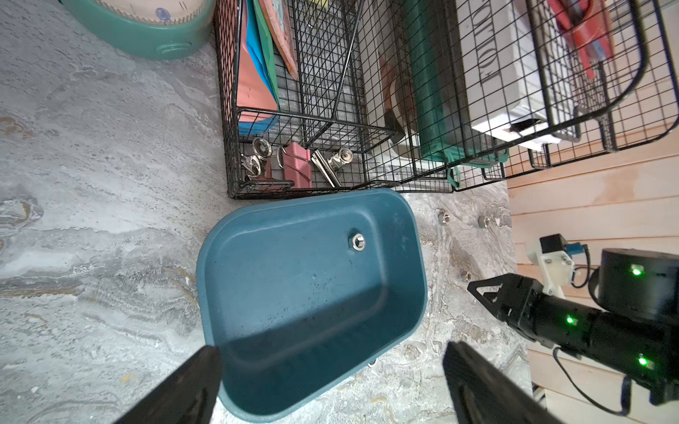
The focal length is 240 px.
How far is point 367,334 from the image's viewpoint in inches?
10.92

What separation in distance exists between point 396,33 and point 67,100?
322mm

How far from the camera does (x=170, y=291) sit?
0.700ft

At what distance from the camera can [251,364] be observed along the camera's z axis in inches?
9.38

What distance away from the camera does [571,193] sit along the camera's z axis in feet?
1.72

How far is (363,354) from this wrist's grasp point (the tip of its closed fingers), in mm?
175

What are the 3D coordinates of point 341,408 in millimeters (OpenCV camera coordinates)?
(10, 218, 289)

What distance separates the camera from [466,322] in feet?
1.44

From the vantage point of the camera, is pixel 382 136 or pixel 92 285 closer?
pixel 92 285

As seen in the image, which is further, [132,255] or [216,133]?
[216,133]

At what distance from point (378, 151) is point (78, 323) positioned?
0.34m

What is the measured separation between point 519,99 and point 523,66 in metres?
0.02

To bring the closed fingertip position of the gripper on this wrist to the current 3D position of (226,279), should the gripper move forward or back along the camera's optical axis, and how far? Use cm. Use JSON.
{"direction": "forward", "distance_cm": 13.9}

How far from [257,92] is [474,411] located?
219 millimetres

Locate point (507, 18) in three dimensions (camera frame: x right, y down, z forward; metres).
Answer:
(0.135, -0.143, 0.183)

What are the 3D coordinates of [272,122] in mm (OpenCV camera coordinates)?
(-57, -83, 225)

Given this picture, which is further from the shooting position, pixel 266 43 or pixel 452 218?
pixel 452 218

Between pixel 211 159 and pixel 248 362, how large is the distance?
19.4 cm

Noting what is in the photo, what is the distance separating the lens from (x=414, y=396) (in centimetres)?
35.3

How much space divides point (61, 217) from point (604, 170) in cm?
82.4

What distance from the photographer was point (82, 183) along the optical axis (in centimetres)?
19.1

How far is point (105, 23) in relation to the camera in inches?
7.43

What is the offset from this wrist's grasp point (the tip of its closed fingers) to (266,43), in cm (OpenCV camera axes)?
(-4.5, -16.0, 6.4)

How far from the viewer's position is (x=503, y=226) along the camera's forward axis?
0.55 meters

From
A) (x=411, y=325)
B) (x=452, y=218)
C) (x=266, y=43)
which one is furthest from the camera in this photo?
(x=452, y=218)

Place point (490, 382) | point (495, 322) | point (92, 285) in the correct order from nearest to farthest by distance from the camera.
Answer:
point (490, 382) → point (92, 285) → point (495, 322)

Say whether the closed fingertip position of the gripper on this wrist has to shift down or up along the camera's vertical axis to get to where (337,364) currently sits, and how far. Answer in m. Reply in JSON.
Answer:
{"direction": "down", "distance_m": 0.087}
